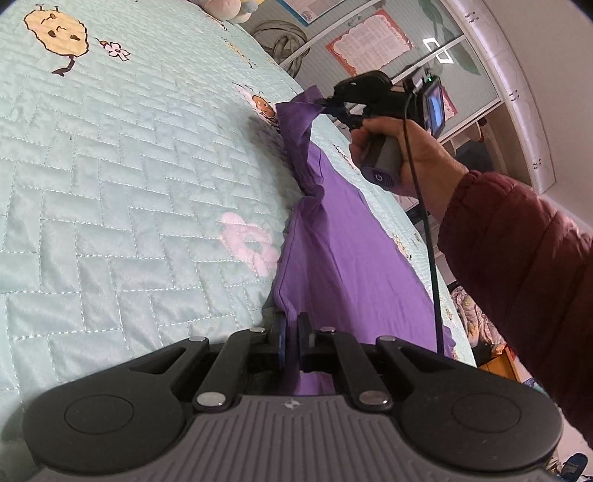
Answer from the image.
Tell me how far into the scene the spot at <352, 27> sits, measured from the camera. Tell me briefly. Depth: 163 cm.
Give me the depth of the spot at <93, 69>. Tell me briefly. Close to 12 cm.
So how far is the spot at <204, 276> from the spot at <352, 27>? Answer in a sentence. They're about 242 cm apart.
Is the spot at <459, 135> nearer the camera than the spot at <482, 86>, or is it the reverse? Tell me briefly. the spot at <482, 86>
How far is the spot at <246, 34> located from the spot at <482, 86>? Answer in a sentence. It's about 214 cm.
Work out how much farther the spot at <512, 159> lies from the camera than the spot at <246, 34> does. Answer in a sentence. I'd say 131 cm.
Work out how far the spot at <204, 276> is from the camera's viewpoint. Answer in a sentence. The camera is 13 cm from the spot at <204, 276>.
